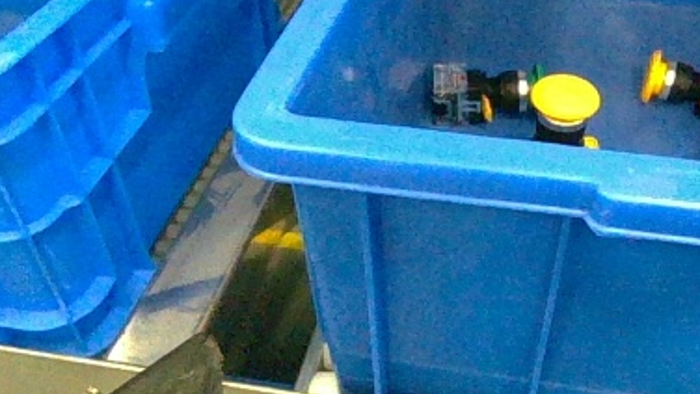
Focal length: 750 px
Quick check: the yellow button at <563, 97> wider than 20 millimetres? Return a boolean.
True
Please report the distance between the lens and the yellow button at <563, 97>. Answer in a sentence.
It's 431 millimetres away.
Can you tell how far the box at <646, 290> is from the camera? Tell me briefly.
252 millimetres.
